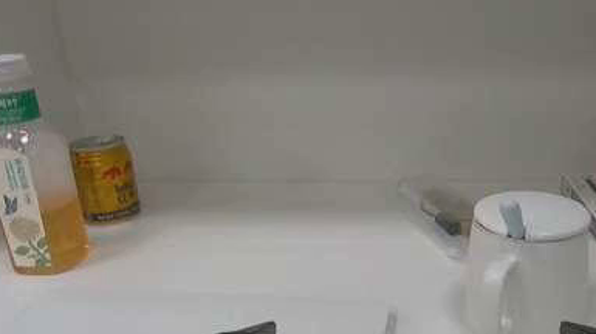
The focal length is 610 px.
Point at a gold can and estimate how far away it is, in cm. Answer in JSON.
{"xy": [104, 178], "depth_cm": 66.8}
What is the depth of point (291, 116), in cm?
77.7
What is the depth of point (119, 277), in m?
0.575
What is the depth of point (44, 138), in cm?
55.7
